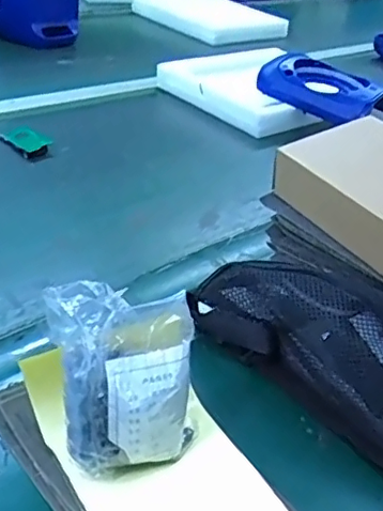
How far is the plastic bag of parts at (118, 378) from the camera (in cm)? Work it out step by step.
Edges: (96, 281), (96, 475)
True size ≈ 13.9 cm
Apparent size = 475 - 281 = 194 px
Focal length ≈ 610 px
Distance from the camera = focal length * true size / apparent size = 610 * 13.9 / 194 = 43.7 cm
